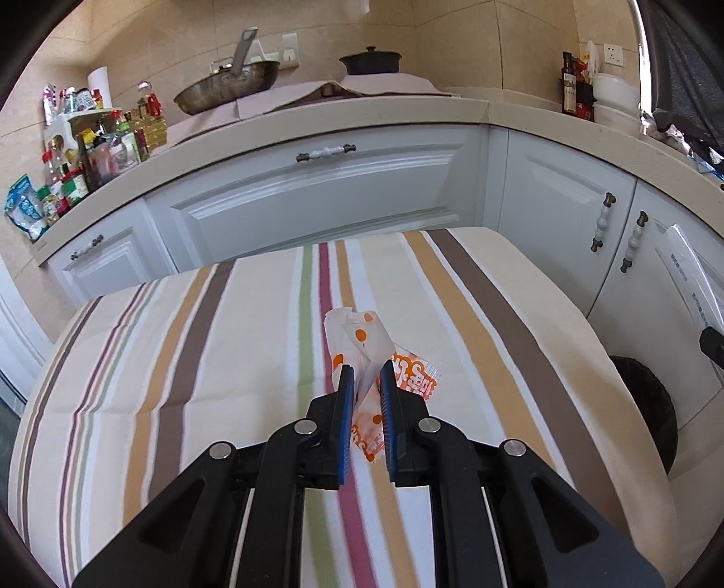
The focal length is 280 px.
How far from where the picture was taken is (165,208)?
43.6 centimetres

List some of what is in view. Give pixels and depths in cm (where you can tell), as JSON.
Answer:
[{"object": "beige countertop", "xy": [362, 122], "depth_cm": 45.5}, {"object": "crumpled orange-and-white snack wrapper", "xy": [362, 337]}, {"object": "striped tablecloth", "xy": [204, 362], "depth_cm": 21.4}, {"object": "bin", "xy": [646, 397]}]

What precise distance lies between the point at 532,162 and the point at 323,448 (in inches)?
25.66

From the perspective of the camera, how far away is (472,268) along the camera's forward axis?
279 mm

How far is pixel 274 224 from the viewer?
54.8 centimetres

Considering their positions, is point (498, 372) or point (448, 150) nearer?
point (498, 372)

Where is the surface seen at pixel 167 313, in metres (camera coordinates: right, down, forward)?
(-0.241, 0.011, 0.275)

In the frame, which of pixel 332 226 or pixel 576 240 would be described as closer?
pixel 576 240

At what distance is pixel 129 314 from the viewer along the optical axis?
0.938 ft

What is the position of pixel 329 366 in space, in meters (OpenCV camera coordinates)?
(-0.027, 0.047, 0.204)

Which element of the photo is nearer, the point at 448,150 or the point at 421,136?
the point at 421,136

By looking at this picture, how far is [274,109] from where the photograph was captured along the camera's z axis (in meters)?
0.428

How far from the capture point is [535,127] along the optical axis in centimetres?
39.7

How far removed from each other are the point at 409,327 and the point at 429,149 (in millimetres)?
500

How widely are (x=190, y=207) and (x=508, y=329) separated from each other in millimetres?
581

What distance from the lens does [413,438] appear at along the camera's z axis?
0.243ft

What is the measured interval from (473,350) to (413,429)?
141mm

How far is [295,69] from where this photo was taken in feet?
2.343
